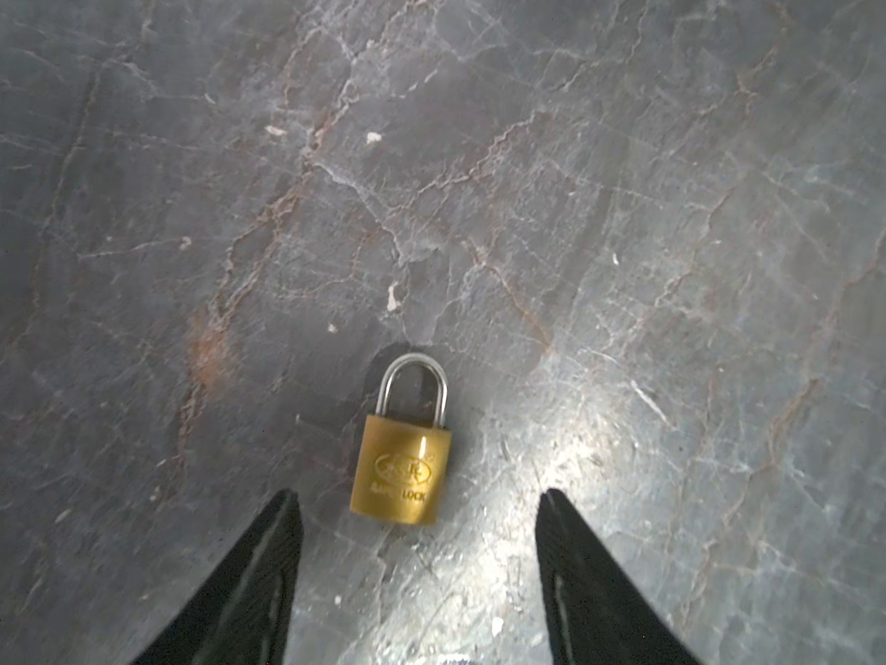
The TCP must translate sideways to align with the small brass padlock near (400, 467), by 0.3 cm to the left.
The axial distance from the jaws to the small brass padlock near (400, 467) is 1.8 cm.
